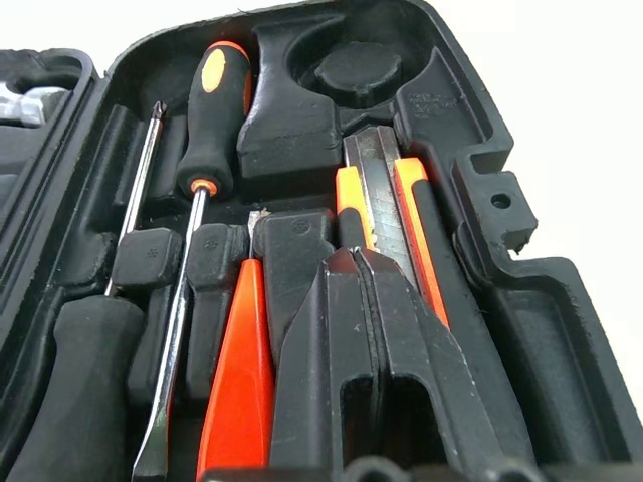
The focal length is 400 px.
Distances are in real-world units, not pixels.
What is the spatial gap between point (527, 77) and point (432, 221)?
4.13 inches

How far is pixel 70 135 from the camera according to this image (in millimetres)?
147

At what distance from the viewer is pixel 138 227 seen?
132mm

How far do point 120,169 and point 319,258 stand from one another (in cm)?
8.8

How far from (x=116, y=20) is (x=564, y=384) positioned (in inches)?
11.88

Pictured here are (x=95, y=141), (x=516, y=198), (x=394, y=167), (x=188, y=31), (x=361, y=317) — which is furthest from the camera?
(x=188, y=31)

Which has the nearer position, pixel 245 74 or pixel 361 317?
pixel 361 317

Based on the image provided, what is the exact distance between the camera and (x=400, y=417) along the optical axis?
61 mm

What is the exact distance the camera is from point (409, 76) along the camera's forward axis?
154 millimetres

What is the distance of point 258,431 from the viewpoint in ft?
0.26

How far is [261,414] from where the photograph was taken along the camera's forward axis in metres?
0.08

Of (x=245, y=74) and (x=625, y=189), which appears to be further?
(x=245, y=74)

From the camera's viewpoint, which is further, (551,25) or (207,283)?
(551,25)

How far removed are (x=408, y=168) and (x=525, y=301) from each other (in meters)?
0.05

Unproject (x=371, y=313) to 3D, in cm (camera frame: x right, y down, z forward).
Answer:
(0.8, 1.2, 6.8)

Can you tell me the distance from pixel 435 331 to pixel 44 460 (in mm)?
88

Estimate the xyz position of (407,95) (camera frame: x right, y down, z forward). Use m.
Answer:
(0.030, -0.052, 0.140)

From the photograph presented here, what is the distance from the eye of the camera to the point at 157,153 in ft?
0.49

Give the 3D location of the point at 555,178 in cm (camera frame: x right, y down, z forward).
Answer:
(8.2, -2.3, 14.0)

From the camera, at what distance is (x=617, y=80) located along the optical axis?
0.16 meters

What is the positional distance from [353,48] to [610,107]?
0.340ft

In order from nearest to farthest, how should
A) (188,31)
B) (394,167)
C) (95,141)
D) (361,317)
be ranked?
(361,317) → (394,167) → (95,141) → (188,31)

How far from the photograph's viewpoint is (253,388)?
8.6cm
